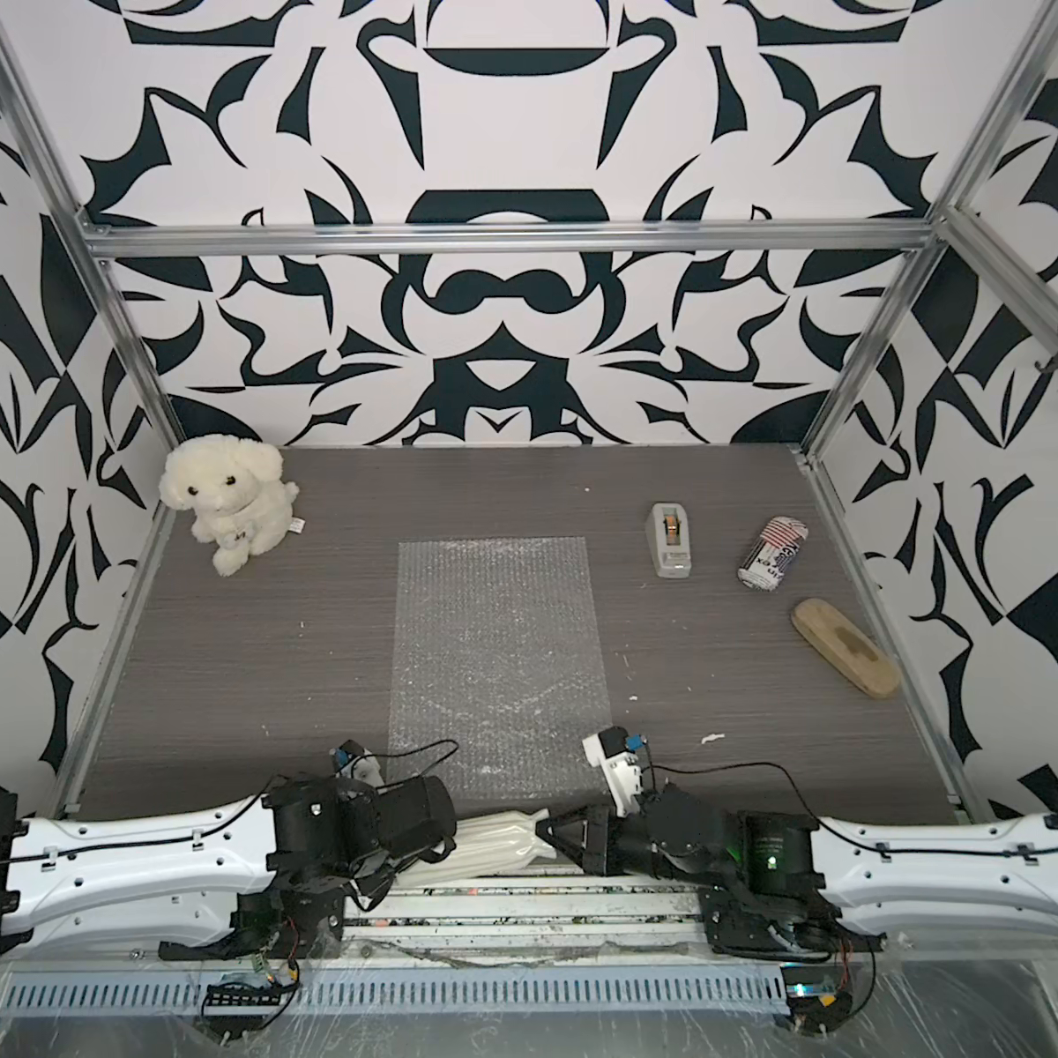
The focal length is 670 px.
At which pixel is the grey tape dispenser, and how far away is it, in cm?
(670, 526), 105.5 cm
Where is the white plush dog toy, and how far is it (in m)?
(245, 505), 0.989 m
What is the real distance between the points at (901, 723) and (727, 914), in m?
0.381
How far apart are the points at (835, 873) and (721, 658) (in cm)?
42.1
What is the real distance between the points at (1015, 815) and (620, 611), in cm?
53.3
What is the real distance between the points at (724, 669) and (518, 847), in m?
0.402
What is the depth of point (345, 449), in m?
1.243
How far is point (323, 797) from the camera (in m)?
0.573
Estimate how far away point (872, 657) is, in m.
0.933
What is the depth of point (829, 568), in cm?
108.9
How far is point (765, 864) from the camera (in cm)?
60.8
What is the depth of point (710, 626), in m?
0.999
